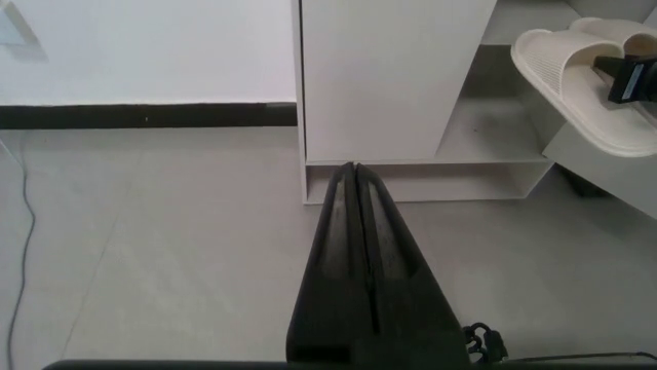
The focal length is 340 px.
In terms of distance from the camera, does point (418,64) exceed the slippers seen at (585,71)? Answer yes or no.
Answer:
yes
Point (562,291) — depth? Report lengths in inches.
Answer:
24.4 inches
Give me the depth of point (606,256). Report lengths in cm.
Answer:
66.6 centimetres
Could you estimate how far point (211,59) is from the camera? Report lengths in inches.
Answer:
27.2 inches
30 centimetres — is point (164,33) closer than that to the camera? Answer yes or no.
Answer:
no
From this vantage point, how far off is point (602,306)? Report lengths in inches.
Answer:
23.9 inches
